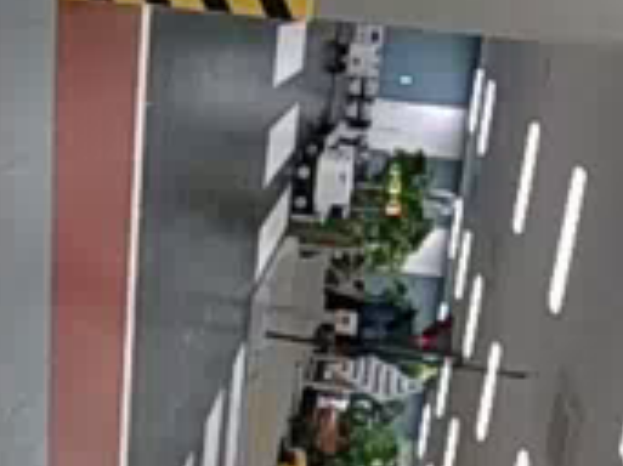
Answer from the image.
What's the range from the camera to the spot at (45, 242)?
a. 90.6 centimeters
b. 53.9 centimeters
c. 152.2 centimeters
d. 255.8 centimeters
d

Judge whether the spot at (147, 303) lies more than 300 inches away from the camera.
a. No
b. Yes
a

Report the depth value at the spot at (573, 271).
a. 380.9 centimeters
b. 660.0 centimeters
b

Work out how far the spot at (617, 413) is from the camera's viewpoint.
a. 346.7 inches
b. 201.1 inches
b

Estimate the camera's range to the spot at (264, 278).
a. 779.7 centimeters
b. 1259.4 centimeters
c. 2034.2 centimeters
a

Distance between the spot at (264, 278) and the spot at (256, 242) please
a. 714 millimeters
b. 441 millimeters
a

